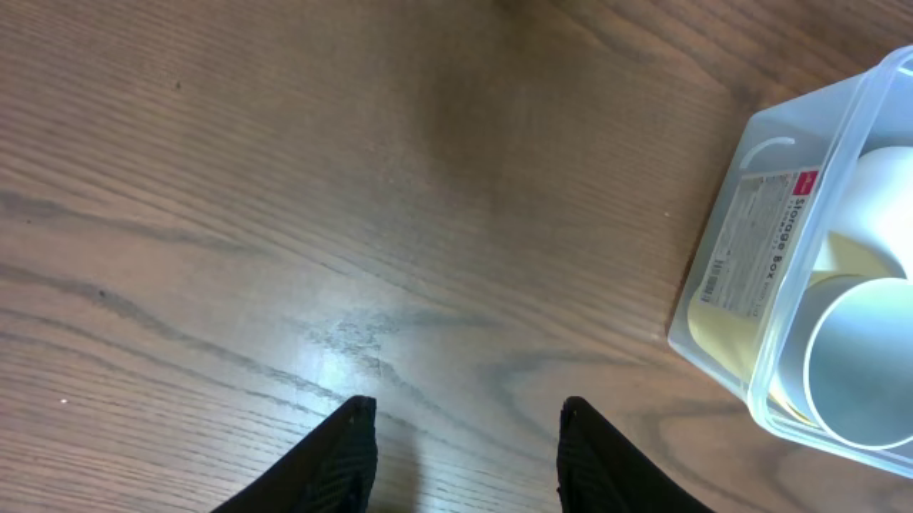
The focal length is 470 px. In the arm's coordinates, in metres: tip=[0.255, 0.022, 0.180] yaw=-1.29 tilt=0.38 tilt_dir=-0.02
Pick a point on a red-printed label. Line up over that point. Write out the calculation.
Red-printed label: at (806, 178)
Where the gripper would land: (420, 285)
Offset right in the picture ≈ 0.167 m
Offset up in the picture ≈ 0.061 m
Picture right, in the arm's axes = (cos(yaw), sin(yaw)) = (cos(-1.29), sin(-1.29)) = (0.277, -0.961)
Picture up, in the arm's axes = (-sin(yaw), cos(yaw)) = (0.961, 0.277)
Move = offset right × picture right + offset up × picture up = 0.167 × (0.277, -0.961) + 0.061 × (0.961, 0.277) = (0.105, -0.144) m
New position = tip + move = (0.255, 0.022) + (0.105, -0.144) = (0.360, -0.122) m
Distance to move = √(0.105² + (-0.144)²) = 0.178 m
Lined up before moving (within 0.02 m)? 0.178 ≥ 0.02, so no
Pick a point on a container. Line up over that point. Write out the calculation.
Container: at (806, 137)
Where the gripper would land: (420, 285)
Offset right in the picture ≈ 0.179 m
Offset up in the picture ≈ 0.082 m
Picture right, in the arm's axes = (cos(yaw), sin(yaw)) = (cos(-1.29), sin(-1.29)) = (0.277, -0.961)
Picture up, in the arm's axes = (-sin(yaw), cos(yaw)) = (0.961, 0.277)
Move = offset right × picture right + offset up × picture up = 0.179 × (0.277, -0.961) + 0.082 × (0.961, 0.277) = (0.128, -0.149) m
New position = tip + move = (0.255, 0.022) + (0.128, -0.149) = (0.383, -0.127) m
Distance to move = √(0.128² + (-0.149)²) = 0.196 m
Lined up before moving (within 0.02 m)? 0.196 ≥ 0.02, so no
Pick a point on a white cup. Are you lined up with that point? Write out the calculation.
White cup: at (845, 371)
Where the gripper would land: (420, 285)
Offset right in the picture ≈ 0.189 m
Offset up in the picture ≈ -0.025 m
Picture right, in the arm's axes = (cos(yaw), sin(yaw)) = (cos(-1.29), sin(-1.29)) = (0.277, -0.961)
Picture up, in the arm's axes = (-sin(yaw), cos(yaw)) = (0.961, 0.277)
Move = offset right × picture right + offset up × picture up = 0.189 × (0.277, -0.961) + (-0.025) × (0.961, 0.277) = (0.028, -0.189) m
New position = tip + move = (0.255, 0.022) + (0.028, -0.189) = (0.283, -0.167) m
Distance to move = √(0.028² + (-0.189)²) = 0.191 m
Lined up (within 0.02 m)? 0.191 ≥ 0.02, so no
